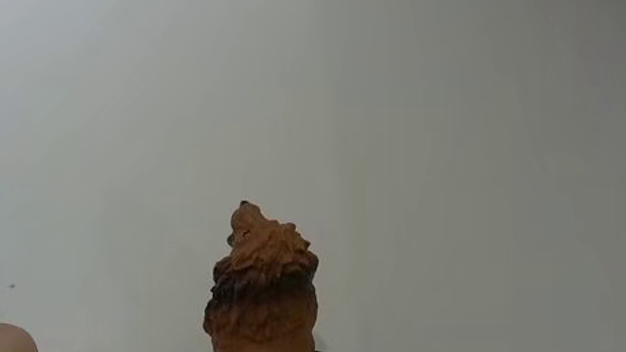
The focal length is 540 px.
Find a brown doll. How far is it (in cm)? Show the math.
Position in the image: (261, 311)
Edges: (213, 343), (314, 349)
Span in pixels = sqrt((314 - 213)^2 + (349 - 343)^2) = 101 px
True span ≈ 3.0 cm
Distance from the camera = focal length * true span / span in pixels = 540 * 3.0 / 101 = 16.0 cm
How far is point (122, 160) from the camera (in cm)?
26.2
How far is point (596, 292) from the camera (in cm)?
23.6
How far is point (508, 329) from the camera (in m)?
0.22
